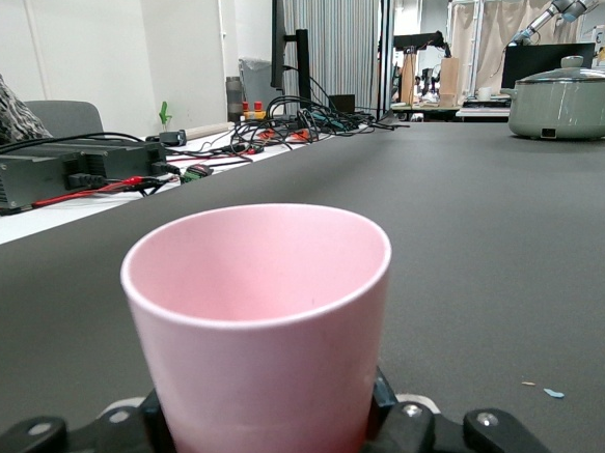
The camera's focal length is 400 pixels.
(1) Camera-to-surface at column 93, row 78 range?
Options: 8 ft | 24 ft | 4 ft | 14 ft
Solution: 8 ft
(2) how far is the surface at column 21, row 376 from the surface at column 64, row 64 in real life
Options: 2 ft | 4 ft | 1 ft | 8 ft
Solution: 8 ft
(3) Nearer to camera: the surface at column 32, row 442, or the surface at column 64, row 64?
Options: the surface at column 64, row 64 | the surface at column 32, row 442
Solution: the surface at column 32, row 442
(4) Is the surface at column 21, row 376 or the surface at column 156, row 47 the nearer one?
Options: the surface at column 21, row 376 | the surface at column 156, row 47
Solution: the surface at column 21, row 376
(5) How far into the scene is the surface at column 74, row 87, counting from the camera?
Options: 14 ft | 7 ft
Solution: 7 ft
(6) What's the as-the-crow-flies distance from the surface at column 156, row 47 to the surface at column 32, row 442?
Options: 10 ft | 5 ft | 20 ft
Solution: 10 ft
